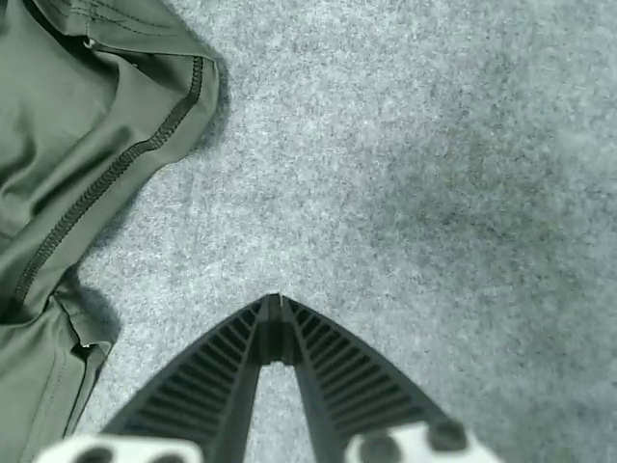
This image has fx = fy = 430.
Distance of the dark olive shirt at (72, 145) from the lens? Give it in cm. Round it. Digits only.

21

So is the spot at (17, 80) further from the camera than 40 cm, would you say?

No

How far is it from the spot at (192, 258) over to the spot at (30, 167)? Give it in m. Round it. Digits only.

0.09

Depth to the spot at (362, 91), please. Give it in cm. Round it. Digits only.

22

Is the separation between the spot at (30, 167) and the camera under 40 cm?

Yes

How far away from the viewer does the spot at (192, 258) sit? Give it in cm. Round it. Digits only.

23

